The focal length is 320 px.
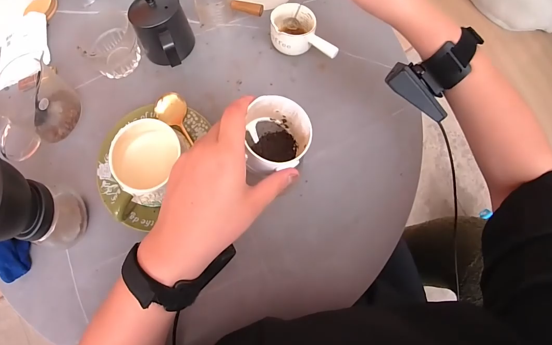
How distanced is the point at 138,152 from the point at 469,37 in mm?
399

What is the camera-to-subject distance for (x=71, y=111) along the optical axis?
39.5 centimetres

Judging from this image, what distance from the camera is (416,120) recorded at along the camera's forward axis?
0.426m

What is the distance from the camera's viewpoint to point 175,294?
22.8 centimetres

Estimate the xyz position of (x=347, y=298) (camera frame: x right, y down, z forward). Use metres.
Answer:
(0.094, 0.156, 0.374)

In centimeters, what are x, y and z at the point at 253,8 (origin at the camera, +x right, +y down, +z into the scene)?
(-2.4, -23.2, 41.5)

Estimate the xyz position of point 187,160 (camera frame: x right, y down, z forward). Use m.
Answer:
(-0.068, -0.010, 0.245)

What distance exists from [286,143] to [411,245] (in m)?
0.429

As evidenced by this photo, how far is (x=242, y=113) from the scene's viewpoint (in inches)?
10.34

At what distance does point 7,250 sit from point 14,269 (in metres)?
0.037

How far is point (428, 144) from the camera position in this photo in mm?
1123

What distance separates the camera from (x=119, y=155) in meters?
0.344

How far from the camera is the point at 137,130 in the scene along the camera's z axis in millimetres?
343

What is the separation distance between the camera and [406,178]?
40.9cm

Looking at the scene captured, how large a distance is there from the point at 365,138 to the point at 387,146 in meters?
0.033

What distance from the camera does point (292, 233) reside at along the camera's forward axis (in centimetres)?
38.6
